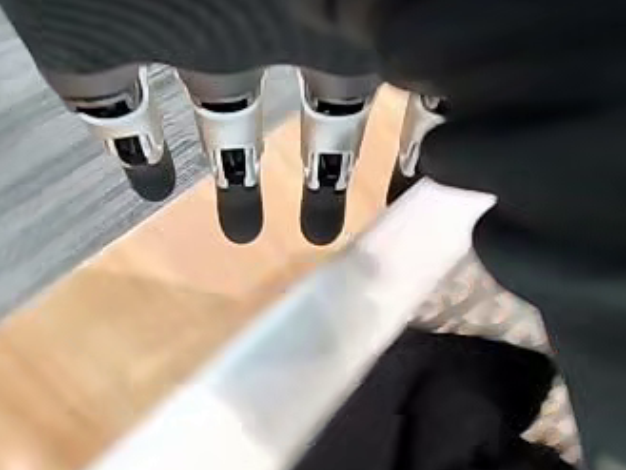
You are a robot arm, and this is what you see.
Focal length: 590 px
the spot at pixel column 373, row 238 distance from viewpoint: 159 millimetres
distance between the spot at pixel column 373, row 238 and the spot at pixel column 40, row 408: 144 millimetres
depth to the spot at pixel column 40, row 408: 213 millimetres
camera-to-spot at pixel column 349, row 143 distance: 152 millimetres
range to the spot at pixel column 594, row 368: 69 millimetres
measured depth of the spot at pixel column 598, row 436: 74 millimetres
the spot at pixel column 238, row 8 camera range: 75 millimetres
camera depth of the spot at pixel column 581, row 316: 65 millimetres
